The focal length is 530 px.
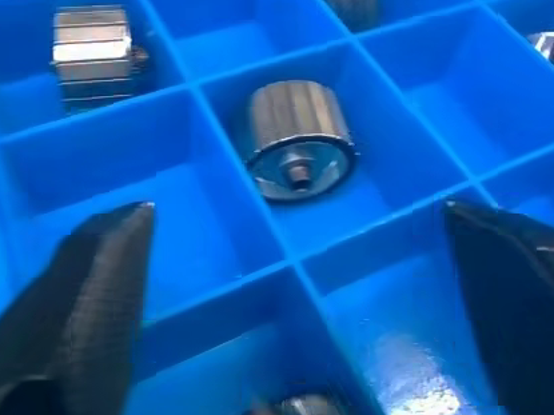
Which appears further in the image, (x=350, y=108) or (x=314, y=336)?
(x=350, y=108)

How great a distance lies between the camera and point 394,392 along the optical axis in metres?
0.130

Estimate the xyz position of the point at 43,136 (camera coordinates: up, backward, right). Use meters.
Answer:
(0.017, -0.123, -0.057)

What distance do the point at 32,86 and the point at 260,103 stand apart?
0.260ft

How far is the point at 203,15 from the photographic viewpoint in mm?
184

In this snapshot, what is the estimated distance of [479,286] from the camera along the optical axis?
91 millimetres

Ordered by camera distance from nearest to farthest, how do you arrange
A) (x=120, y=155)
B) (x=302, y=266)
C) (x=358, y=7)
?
(x=302, y=266) → (x=120, y=155) → (x=358, y=7)

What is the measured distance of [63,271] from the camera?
0.072 metres

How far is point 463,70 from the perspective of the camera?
18.2 cm

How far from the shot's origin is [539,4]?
184 mm

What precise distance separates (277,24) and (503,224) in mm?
125

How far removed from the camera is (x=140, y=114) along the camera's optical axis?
134 mm

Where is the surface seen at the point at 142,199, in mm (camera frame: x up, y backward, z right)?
(2, -150, -39)

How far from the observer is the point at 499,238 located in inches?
3.30

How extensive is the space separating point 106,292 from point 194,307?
3.3cm

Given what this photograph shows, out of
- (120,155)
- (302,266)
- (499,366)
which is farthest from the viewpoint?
(120,155)

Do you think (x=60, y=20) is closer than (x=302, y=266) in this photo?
No

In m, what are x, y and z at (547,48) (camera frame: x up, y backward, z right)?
(0.054, -0.178, 0.091)

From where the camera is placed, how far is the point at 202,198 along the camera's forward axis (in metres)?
0.152

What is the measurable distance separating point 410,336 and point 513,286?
6.1cm

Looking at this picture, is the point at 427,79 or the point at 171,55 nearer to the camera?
the point at 171,55

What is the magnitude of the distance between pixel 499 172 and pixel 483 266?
5.4 centimetres

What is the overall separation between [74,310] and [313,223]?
9.7 centimetres
